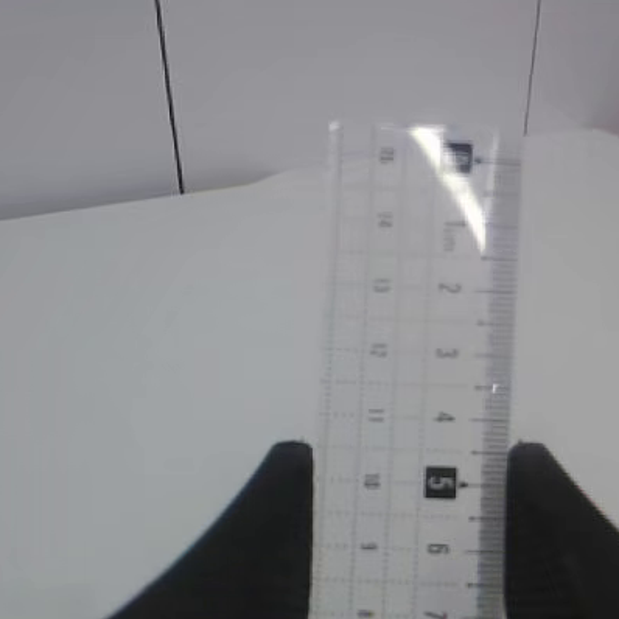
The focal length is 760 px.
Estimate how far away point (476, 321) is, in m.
0.116
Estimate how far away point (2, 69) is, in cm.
63.2
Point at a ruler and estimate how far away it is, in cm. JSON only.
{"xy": [422, 283], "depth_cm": 11.6}
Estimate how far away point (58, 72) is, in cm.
65.1
